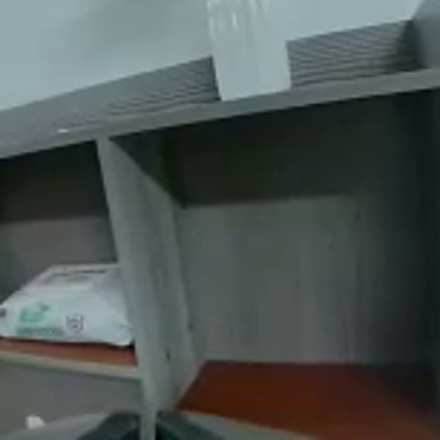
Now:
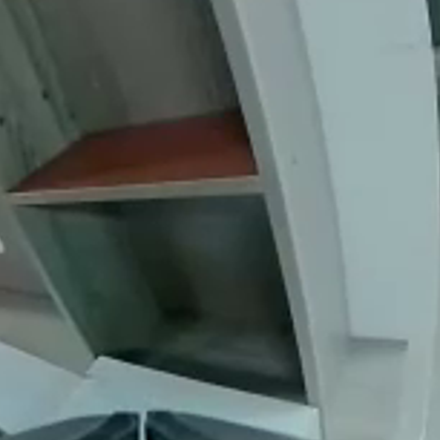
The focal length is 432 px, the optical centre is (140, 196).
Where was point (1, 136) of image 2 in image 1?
[165, 367]
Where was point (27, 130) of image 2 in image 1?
[178, 360]
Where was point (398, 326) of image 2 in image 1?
out of view
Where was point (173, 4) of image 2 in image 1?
[338, 273]
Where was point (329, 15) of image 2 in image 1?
out of view
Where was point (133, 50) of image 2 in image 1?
[286, 301]
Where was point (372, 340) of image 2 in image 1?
out of view
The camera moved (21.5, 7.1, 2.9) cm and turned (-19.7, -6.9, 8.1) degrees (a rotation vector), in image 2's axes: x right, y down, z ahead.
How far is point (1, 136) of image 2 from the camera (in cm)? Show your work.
Match in image 1: (165, 367)
Lens distortion: too large to triangulate
Depth by eye ≈ 39.3 cm
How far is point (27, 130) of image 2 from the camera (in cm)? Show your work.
Match in image 1: (178, 360)
Lens distortion: too large to triangulate
Depth by eye ≈ 41.8 cm
